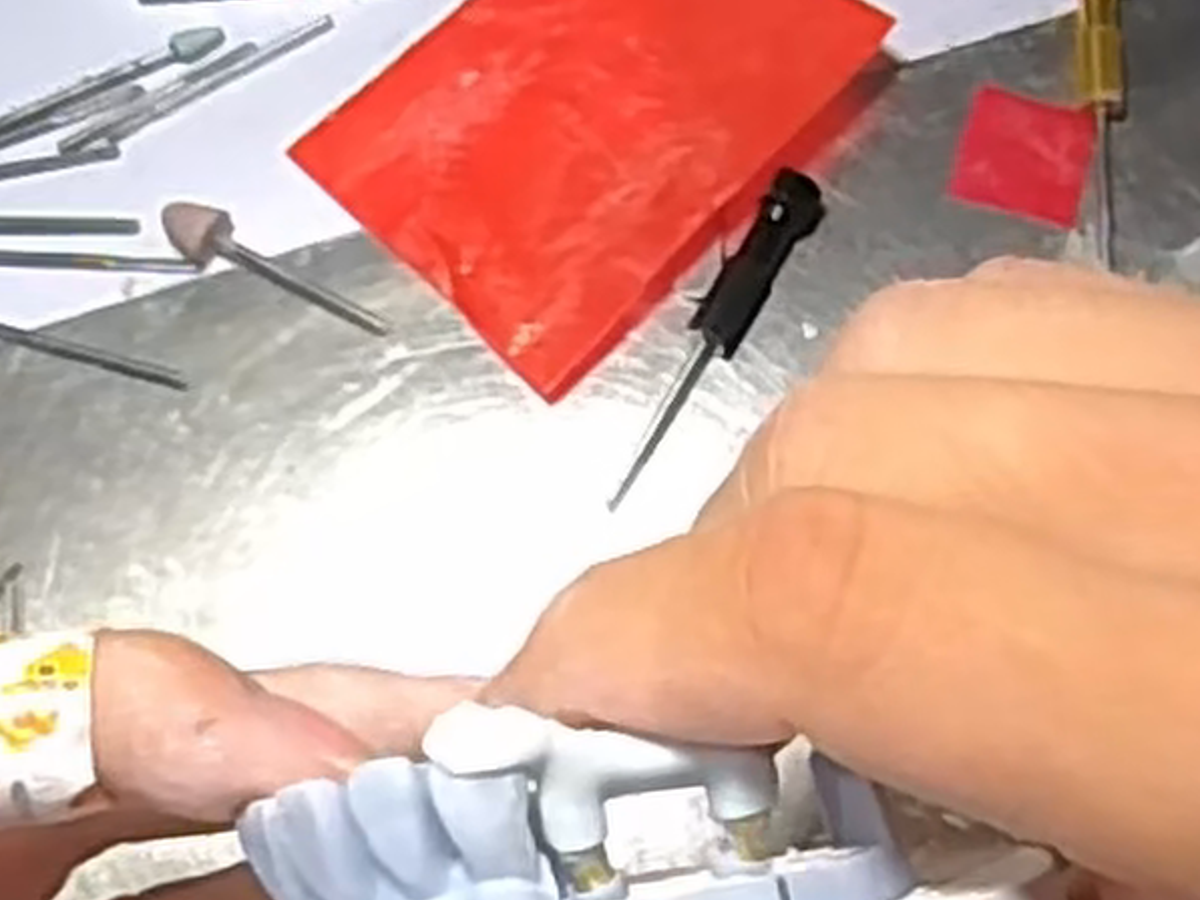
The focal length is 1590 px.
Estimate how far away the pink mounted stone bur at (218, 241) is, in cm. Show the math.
Edge pixels: (165, 236), (386, 323)
Actual size: about 3.9 cm
Apparent size = sqrt((386 - 165)^2 + (323 - 236)^2) = 238 px
Depth = focal length * actual size / apparent size = 1590 * 3.9 / 238 = 26.1 cm
